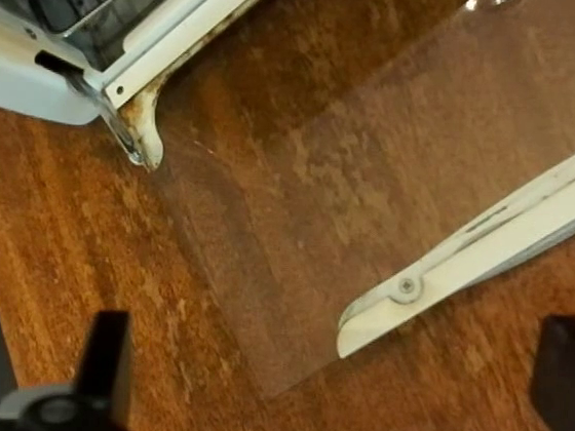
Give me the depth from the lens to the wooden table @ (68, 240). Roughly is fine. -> It's 407 mm away.
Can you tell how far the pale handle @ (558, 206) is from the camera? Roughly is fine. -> That's 289 mm.
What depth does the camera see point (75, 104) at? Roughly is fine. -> Estimated at 358 mm.
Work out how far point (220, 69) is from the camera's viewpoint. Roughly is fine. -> It's roughly 386 mm from the lens.
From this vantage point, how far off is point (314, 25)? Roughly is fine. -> It's roughly 370 mm from the lens.
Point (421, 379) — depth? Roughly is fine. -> Close to 335 mm.
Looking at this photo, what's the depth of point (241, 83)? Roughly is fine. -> It's 381 mm away.
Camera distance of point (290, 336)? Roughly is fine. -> 357 mm or so.
